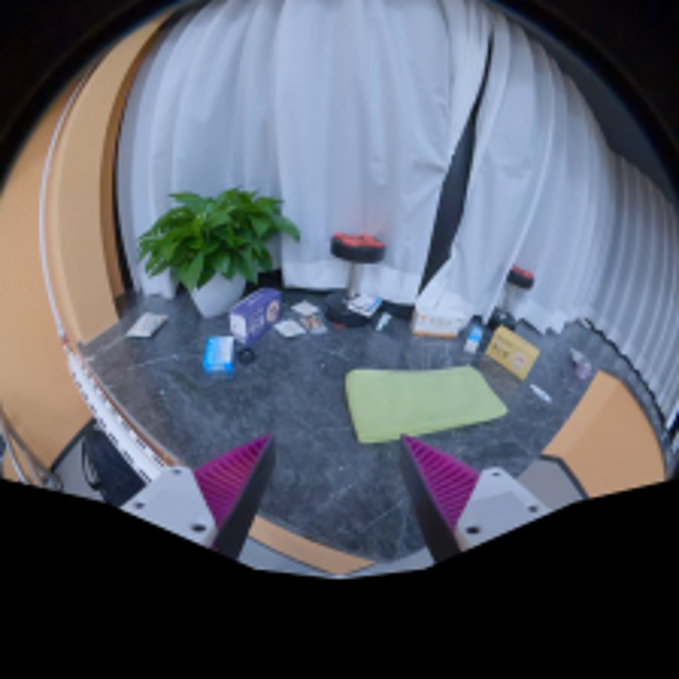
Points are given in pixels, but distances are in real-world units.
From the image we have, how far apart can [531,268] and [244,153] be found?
1145 mm

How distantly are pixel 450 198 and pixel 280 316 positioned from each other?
25.49 inches

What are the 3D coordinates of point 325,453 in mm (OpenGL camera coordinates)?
(-26, -215, -467)

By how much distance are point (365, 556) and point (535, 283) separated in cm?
116.8

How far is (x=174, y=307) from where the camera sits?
81.6cm

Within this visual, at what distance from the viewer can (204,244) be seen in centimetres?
56.4

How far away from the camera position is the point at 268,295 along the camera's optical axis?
2.461 ft

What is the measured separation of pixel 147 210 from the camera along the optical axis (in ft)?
2.152

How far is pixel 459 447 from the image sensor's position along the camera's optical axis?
1.627 ft

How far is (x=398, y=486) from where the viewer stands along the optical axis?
41.9 centimetres

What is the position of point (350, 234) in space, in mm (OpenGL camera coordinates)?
(32, 319, -776)

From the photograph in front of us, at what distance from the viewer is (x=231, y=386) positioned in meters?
0.571

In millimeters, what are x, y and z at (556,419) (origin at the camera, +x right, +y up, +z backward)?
(647, -243, -558)

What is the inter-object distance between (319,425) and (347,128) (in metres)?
0.745

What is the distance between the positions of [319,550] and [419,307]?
3.029ft

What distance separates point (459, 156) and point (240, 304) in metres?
0.775

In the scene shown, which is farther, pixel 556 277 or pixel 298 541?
pixel 556 277

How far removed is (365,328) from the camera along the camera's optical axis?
832 mm

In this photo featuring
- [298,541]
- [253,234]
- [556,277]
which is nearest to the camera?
[253,234]

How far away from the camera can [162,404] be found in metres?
0.487

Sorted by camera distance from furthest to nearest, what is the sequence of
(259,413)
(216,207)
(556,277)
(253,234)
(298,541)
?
(556,277)
(298,541)
(253,234)
(216,207)
(259,413)

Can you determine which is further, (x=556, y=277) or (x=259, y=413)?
(x=556, y=277)
